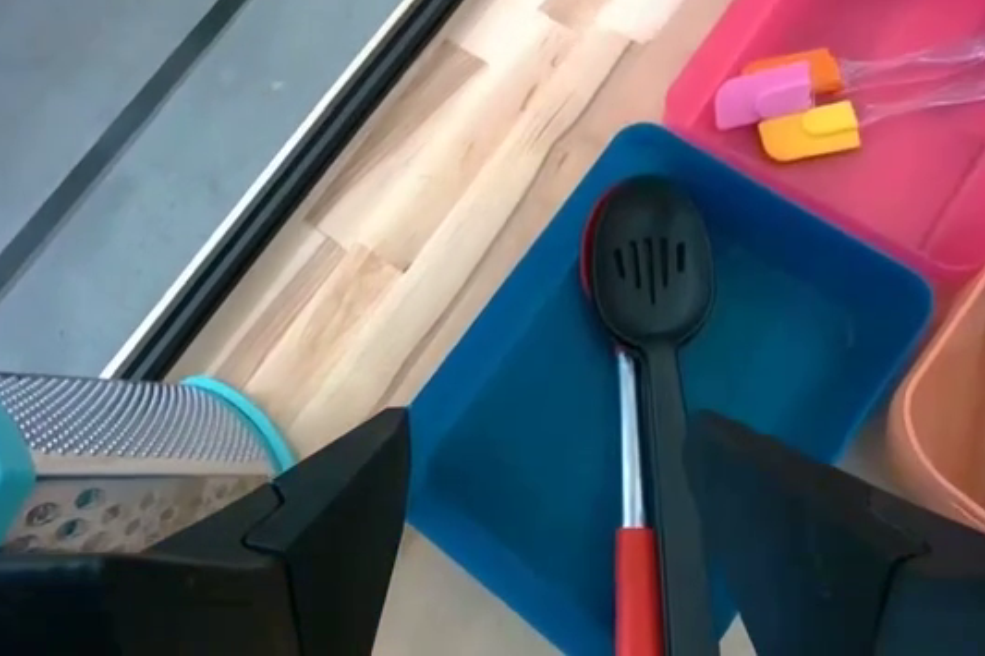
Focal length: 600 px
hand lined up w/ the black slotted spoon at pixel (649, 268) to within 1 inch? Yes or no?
No.

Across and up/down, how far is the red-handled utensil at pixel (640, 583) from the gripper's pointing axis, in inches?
2.2 inches right and 5.8 inches down.

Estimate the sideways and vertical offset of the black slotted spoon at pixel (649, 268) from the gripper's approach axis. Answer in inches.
3.1 inches right and 1.2 inches down.

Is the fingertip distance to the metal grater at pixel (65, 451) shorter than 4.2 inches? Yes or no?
No.

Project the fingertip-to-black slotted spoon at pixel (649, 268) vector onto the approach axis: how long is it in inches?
9.6 inches.

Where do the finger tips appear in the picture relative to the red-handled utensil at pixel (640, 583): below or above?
Above.

